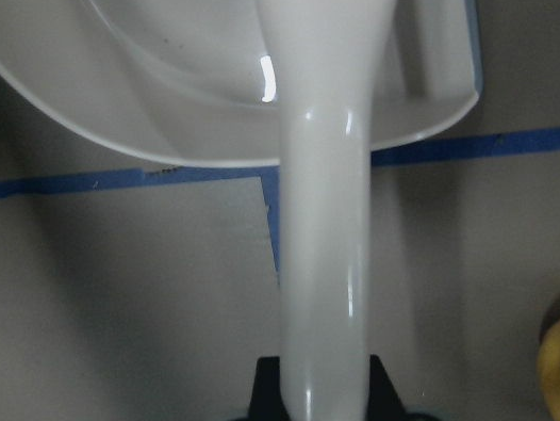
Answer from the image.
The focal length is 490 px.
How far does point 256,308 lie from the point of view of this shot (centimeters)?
Looks like 26.0 centimeters.
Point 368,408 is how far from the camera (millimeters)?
It's 131 millimeters away.
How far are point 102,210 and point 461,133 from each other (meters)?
Somewhere around 0.176 meters.
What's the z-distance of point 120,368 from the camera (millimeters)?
It's about 296 millimeters away.
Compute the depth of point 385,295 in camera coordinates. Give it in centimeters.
I'd say 24.3 centimeters.
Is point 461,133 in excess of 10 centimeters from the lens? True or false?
true
